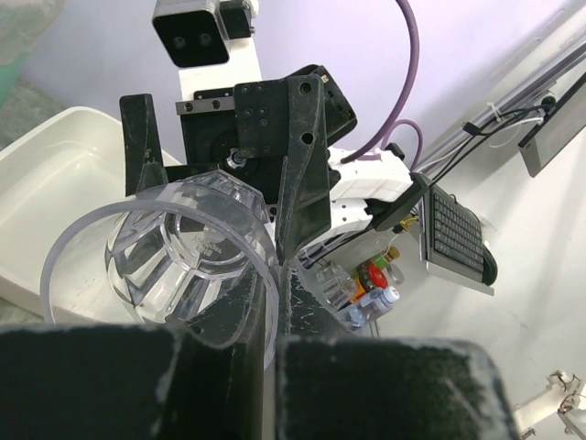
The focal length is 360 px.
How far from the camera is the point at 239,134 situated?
24.6 centimetres

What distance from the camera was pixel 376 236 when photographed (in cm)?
86.3

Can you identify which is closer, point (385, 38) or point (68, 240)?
point (68, 240)

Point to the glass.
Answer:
(165, 247)

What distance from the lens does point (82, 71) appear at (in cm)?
66.6

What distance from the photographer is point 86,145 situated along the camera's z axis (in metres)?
0.613

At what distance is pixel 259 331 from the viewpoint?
0.271 feet

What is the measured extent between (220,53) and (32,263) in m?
0.387

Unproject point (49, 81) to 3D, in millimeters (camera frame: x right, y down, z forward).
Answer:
(-461, -269, 675)

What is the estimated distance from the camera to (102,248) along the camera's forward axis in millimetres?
152

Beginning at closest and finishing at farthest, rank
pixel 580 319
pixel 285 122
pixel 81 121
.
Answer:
1. pixel 285 122
2. pixel 81 121
3. pixel 580 319

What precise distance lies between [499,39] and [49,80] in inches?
33.64

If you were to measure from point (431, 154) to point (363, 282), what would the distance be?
0.342m

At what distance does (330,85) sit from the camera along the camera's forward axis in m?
0.298

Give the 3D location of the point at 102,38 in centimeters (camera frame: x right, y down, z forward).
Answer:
(-33.9, -32.7, 63.3)

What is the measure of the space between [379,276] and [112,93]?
700mm

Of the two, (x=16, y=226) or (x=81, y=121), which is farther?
(x=81, y=121)

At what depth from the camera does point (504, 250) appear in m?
1.024
